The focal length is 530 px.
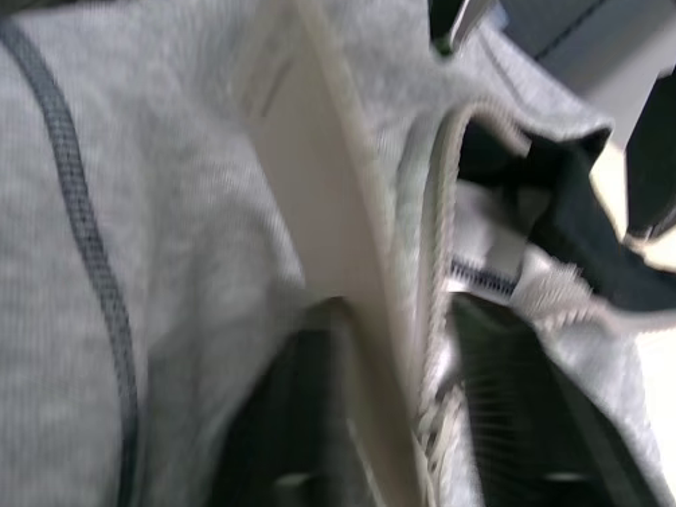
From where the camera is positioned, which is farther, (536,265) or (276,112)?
(536,265)

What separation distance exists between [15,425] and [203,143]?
86 mm

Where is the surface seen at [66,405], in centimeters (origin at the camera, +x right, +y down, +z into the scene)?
(-4.1, 2.3, 7.9)

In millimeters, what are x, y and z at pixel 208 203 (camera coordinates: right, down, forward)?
(-31, -12, 129)

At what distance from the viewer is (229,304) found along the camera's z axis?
0.360 feet

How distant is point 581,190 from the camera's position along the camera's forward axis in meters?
0.193

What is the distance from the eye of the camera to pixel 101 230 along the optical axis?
0.102 metres

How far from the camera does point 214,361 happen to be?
100 mm

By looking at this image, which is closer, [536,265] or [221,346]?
[221,346]

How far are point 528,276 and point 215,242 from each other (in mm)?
107

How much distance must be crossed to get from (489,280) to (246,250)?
0.095 m

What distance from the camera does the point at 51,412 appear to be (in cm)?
7.7

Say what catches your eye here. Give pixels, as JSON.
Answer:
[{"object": "tag", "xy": [327, 215]}]

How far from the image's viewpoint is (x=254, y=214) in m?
0.129

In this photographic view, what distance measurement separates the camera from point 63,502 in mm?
72

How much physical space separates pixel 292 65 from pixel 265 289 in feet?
0.151

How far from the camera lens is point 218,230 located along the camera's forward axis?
0.124 meters

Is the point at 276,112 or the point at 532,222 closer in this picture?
the point at 276,112
